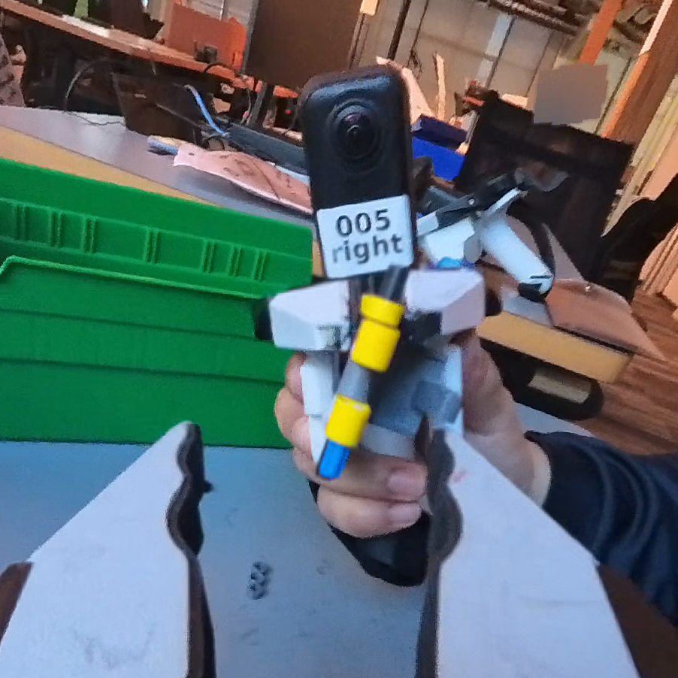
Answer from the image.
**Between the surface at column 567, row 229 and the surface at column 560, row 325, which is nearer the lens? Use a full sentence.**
Looking at the surface at column 560, row 325 and the surface at column 567, row 229, what sits nearer the lens is the surface at column 560, row 325.

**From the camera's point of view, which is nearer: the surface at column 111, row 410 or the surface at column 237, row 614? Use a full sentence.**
Weighing the surface at column 111, row 410 against the surface at column 237, row 614 for camera distance, the nearer is the surface at column 237, row 614.

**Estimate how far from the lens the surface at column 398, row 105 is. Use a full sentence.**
The estimated depth of the surface at column 398, row 105 from the camera is 274 millimeters.

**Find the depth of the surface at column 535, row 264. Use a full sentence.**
The depth of the surface at column 535, row 264 is 695 millimeters.

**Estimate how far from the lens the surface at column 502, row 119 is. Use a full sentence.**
The depth of the surface at column 502, row 119 is 1816 millimeters.

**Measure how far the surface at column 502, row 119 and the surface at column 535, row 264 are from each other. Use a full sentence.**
The estimated distance from the surface at column 535, row 264 to the surface at column 502, row 119 is 1234 millimeters.

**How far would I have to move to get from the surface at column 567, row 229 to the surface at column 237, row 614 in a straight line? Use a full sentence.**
The surface at column 567, row 229 and the surface at column 237, row 614 sit about 1815 millimeters from each other.

